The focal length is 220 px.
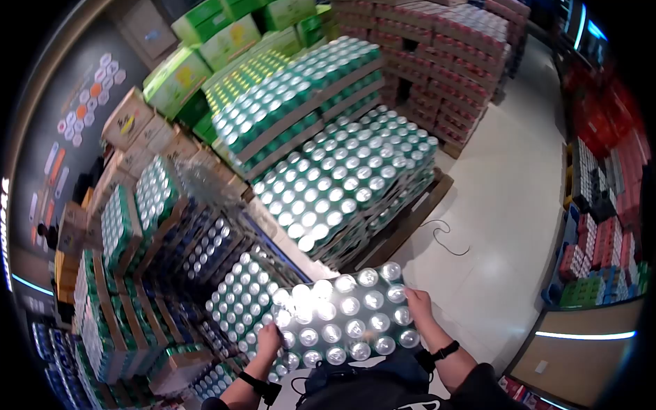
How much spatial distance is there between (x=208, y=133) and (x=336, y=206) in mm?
1131

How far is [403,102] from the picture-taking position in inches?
61.31

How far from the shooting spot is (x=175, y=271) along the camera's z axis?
92.6 centimetres

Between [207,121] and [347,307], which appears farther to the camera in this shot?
[207,121]

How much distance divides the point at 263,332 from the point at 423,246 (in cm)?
121.0

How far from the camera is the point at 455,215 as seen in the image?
1.367 metres

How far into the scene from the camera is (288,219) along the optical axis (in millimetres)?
784

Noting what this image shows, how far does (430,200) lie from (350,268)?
0.731 metres

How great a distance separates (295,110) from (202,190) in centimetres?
68.6

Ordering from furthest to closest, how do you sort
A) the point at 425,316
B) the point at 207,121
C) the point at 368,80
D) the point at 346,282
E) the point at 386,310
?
the point at 207,121 > the point at 368,80 > the point at 346,282 > the point at 386,310 > the point at 425,316

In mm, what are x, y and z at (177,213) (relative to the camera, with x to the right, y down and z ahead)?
(-662, 30, 775)

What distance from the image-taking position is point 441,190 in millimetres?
1417

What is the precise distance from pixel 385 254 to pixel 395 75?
133.3 centimetres

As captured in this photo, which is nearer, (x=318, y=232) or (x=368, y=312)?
(x=368, y=312)

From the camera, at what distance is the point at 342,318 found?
52.9cm

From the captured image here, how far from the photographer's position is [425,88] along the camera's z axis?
126.4cm

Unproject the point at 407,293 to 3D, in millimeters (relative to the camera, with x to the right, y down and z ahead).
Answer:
(207, 231, 502)

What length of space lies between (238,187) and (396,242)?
3.865ft

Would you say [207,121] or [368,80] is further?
[207,121]

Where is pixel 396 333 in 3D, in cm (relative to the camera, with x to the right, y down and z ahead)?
(17.9, 33.5, 47.3)

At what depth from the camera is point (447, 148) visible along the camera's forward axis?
151.7 cm

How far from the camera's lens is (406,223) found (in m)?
1.371

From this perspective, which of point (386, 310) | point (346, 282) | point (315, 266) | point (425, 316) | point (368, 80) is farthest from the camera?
point (315, 266)
